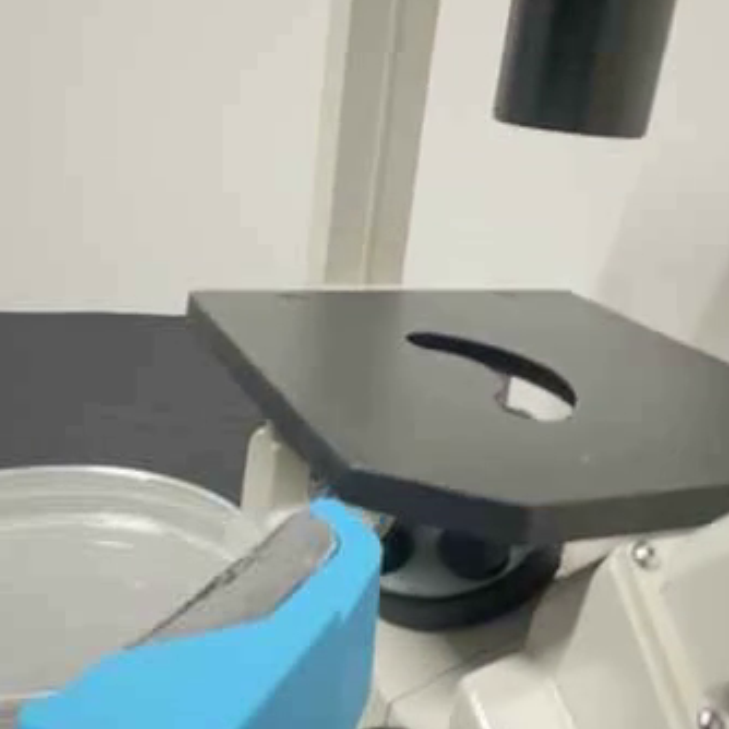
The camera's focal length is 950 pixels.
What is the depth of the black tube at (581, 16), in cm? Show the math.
Real size ≈ 4.8 cm
Opposite edges: (512, 5), (669, 30)
Size in the image = √((669 − 512)² + (30 − 5)²) = 159 px
Distance from the camera = focal length × real size ÷ size in the image = 950 × 4.8 ÷ 159 = 28.7 cm
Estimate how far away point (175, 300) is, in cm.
118.6
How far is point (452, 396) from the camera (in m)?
0.318
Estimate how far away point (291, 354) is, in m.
0.340
